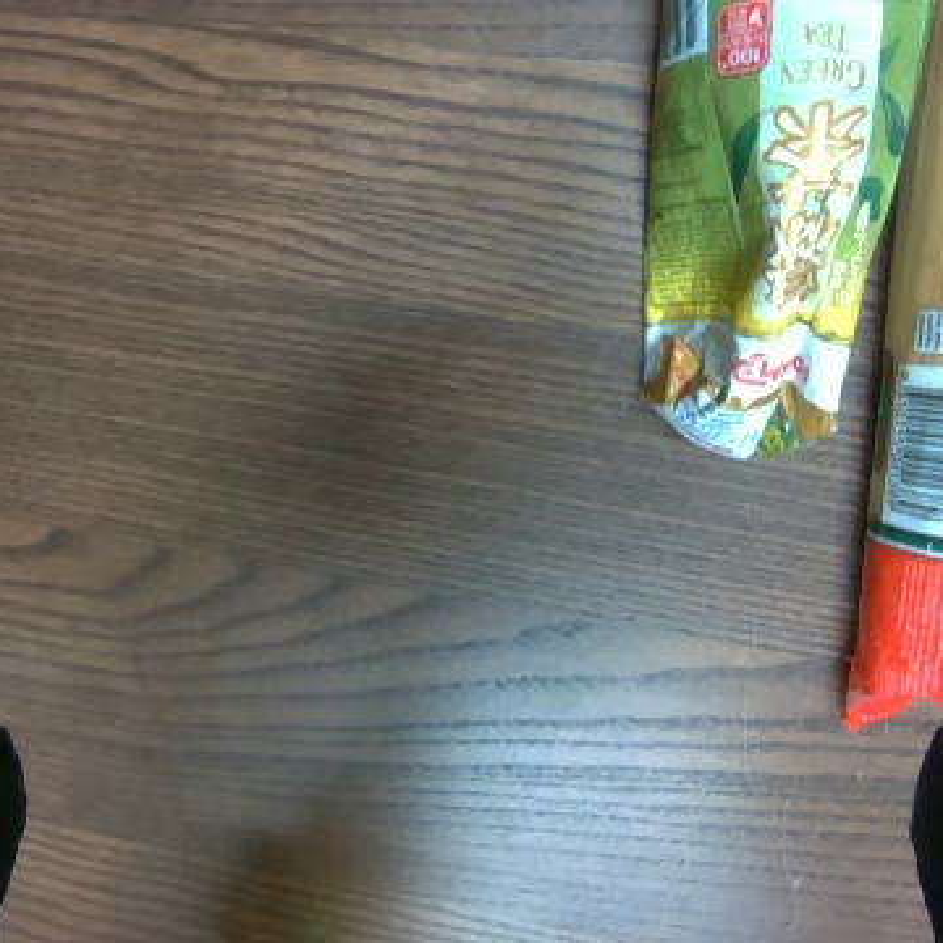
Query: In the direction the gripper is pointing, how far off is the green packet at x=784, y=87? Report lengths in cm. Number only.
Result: 13.5
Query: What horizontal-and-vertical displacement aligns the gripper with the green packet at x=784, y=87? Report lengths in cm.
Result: 7.3 right; 6.7 up
